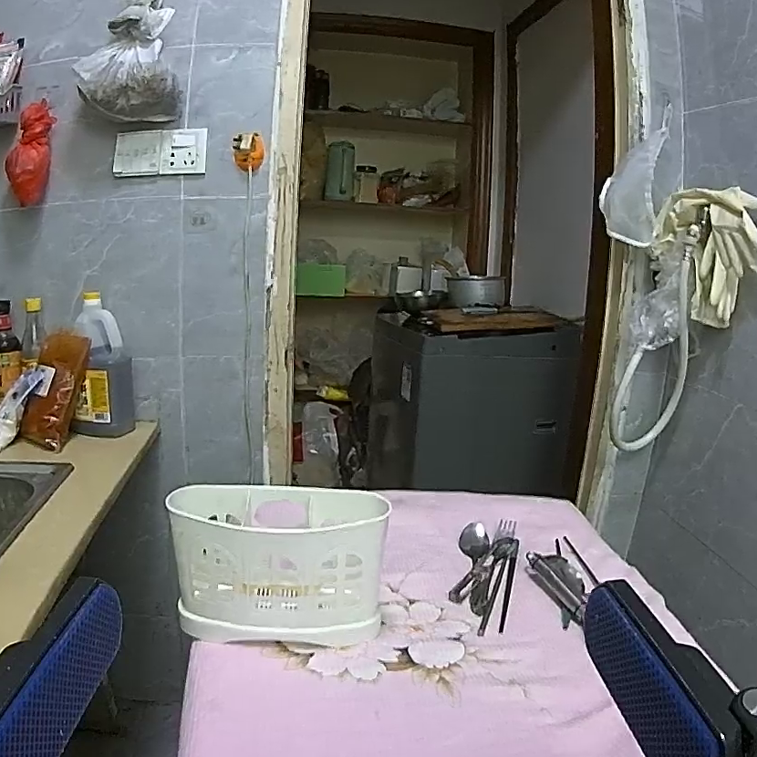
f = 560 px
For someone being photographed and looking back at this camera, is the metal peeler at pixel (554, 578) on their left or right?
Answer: left
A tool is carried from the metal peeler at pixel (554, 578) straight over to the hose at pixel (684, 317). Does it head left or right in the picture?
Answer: right
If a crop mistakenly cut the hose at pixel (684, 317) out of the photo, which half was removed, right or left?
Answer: right
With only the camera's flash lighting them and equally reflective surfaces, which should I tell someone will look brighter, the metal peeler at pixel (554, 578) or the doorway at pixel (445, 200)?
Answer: the metal peeler
